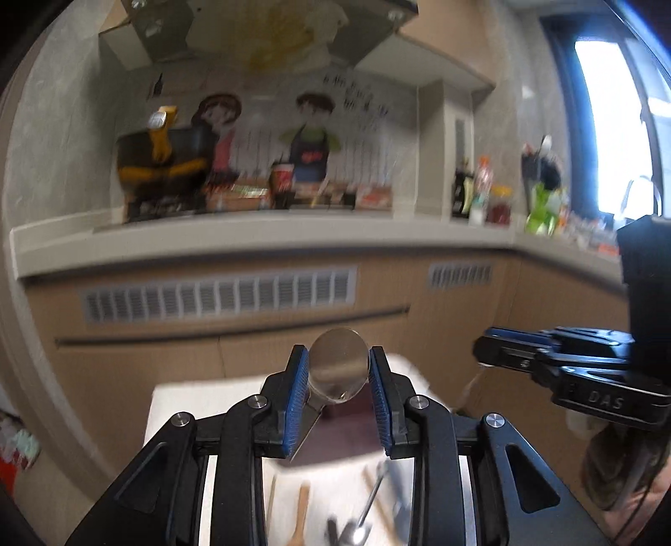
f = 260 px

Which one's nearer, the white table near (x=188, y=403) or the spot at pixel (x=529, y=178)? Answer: The white table near (x=188, y=403)
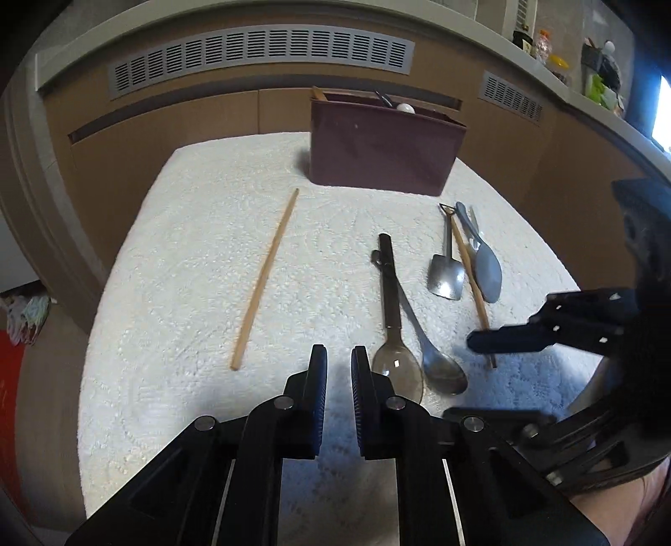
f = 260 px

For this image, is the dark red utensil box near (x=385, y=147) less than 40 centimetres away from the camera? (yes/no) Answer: Yes
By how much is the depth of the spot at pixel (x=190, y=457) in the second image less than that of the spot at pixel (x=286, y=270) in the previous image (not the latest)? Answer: 42.0 centimetres
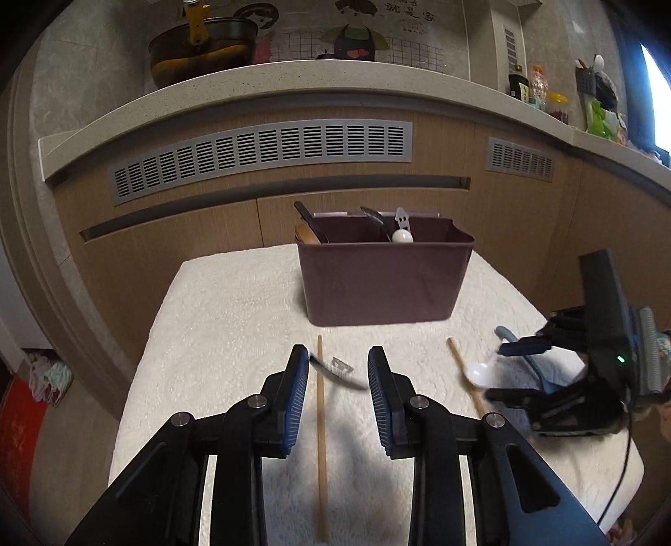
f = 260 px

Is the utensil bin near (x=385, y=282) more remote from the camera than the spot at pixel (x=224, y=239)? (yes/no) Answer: No
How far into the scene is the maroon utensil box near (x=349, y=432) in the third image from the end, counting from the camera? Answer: 30.2 centimetres
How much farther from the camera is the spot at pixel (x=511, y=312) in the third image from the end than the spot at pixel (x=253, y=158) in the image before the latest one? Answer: 38.7 centimetres
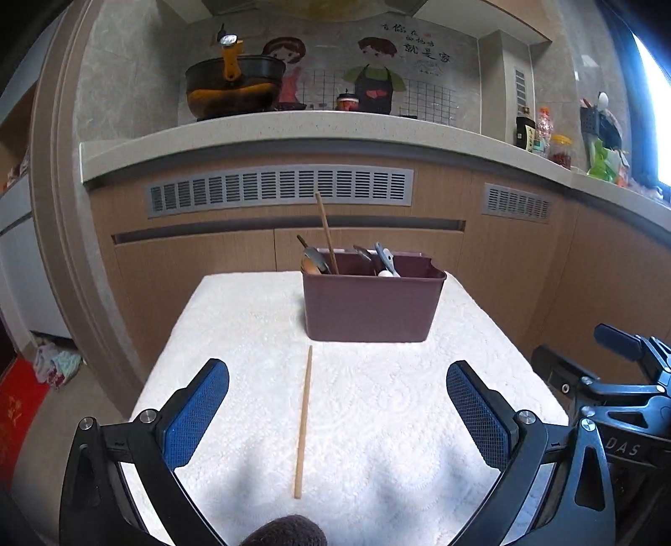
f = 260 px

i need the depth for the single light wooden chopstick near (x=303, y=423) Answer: 23.9 centimetres
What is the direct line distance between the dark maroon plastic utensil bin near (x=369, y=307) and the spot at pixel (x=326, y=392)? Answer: 12.0 centimetres
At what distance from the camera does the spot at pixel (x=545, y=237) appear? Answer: 59.3 centimetres
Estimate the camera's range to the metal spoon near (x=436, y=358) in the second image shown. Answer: 16.1 centimetres
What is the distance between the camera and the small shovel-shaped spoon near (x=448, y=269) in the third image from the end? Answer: 21.3 centimetres
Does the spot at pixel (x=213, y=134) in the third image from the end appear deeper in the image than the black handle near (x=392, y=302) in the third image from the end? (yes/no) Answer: Yes
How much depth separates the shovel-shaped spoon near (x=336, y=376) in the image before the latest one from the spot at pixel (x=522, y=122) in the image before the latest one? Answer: 14.6 centimetres
